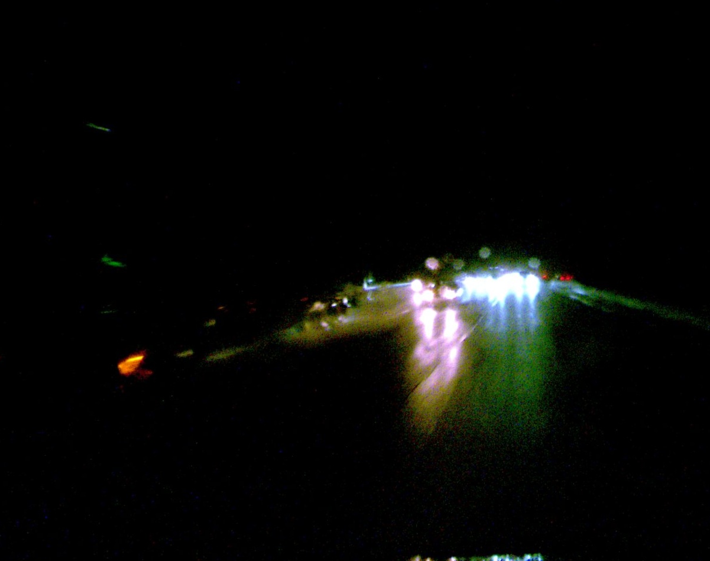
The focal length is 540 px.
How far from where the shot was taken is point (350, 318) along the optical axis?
65.4 ft

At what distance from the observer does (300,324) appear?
634 inches

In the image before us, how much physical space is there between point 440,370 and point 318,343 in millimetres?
6227

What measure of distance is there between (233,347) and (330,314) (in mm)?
5613

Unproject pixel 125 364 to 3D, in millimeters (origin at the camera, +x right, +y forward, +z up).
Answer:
(-3292, 9638, -1279)

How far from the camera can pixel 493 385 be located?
7838 millimetres

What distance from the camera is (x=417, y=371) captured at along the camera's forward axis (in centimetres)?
976

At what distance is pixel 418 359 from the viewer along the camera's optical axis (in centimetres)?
1093

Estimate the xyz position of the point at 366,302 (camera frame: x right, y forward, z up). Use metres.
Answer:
(0.59, 22.23, -0.86)

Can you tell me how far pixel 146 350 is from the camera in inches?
400

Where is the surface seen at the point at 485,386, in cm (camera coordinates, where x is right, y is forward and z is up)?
(193, 781, -158)

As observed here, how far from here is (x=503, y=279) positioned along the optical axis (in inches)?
2552

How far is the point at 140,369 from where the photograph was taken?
9.95 metres

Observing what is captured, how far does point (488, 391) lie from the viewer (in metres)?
7.40
